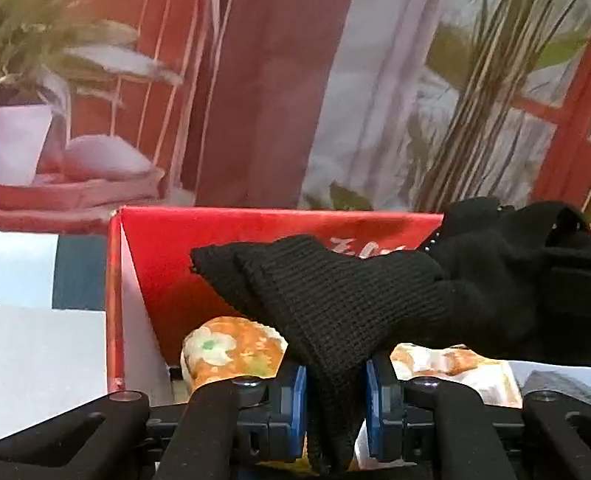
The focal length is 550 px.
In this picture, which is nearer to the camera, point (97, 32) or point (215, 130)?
point (97, 32)

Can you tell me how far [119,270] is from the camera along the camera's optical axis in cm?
22.5

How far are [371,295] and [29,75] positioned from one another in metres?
0.43

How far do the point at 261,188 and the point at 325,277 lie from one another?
45.2cm

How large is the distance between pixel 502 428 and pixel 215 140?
0.48m

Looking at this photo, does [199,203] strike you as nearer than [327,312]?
No

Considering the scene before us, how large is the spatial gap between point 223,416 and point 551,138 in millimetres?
618

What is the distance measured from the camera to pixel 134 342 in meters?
0.22

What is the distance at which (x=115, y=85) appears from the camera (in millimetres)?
469

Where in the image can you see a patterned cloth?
[232, 349]

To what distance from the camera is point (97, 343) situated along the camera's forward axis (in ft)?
1.14

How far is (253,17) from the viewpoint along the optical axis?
458 mm

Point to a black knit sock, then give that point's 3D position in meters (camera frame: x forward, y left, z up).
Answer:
(381, 304), at (0.143, -0.023, -0.017)

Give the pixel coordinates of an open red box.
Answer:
(122, 289)

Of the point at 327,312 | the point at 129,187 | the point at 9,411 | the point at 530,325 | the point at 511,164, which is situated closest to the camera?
the point at 327,312

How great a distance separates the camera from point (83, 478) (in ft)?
0.22

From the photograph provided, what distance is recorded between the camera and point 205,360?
0.25 metres

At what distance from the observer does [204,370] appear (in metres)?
0.24

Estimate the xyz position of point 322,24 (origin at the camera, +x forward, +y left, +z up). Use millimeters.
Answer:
(477, -23, 199)

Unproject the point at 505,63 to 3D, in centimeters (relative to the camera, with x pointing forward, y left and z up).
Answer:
(52.9, -22.1, 18.8)
